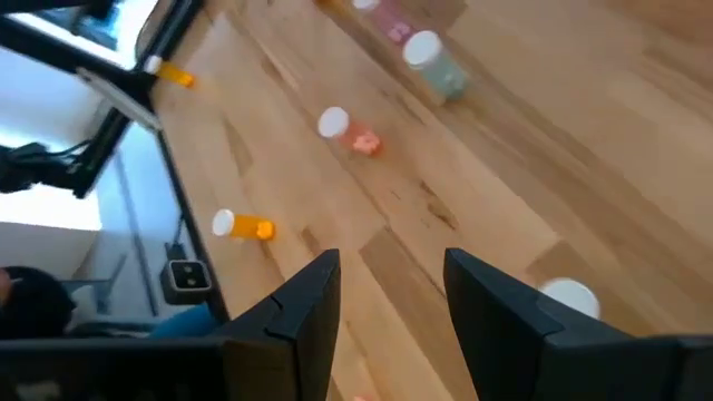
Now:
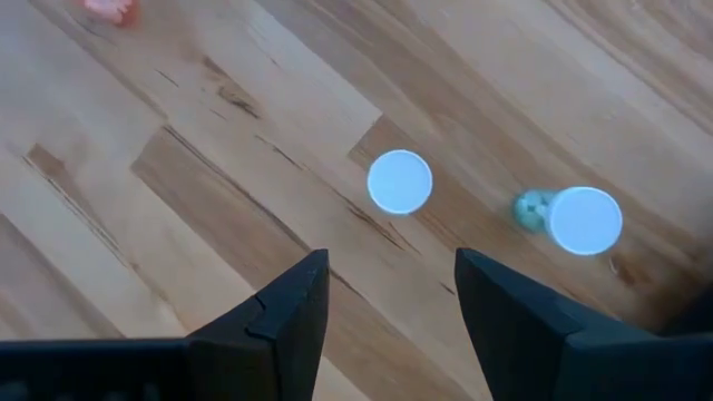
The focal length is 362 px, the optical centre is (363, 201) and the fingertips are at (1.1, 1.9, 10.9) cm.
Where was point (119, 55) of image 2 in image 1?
[365, 175]
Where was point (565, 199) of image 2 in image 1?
out of view
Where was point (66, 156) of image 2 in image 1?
[321, 237]
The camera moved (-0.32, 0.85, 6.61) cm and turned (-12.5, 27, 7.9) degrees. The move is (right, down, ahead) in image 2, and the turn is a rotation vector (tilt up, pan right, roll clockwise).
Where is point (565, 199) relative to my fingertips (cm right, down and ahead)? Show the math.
Match in image 1: out of view, so can't triangulate
Depth ≈ 14.0 cm
Right of the camera = (x − centre x) × depth ÷ focal length = (565 − 363) × 14.0 ÷ 362 = 7.8 cm
Down from the camera = (y − centre y) × depth ÷ focal length = (199 − 201) × 14.0 ÷ 362 = -0.1 cm
Offset = (right, down, depth) − fingertips = (7.8, -0.1, 14.0) − (1.1, 1.9, 10.9) = (6.7, -2.0, 3.1) cm
If I closed now, would that point be between the fingertips? no
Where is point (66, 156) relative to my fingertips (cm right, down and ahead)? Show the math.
Match in image 1: (321, 237)
Lens distortion: too large to triangulate
Depth ≈ 23.8 cm
Right of the camera ≈ -19.9 cm
Down from the camera ≈ -3.0 cm
Offset = (right, down, depth) − fingertips = (-19.9, -3.0, 23.8) − (1.1, 1.9, 10.9) = (-21.0, -4.9, 12.9) cm
If I closed now, would that point be between the fingertips? no
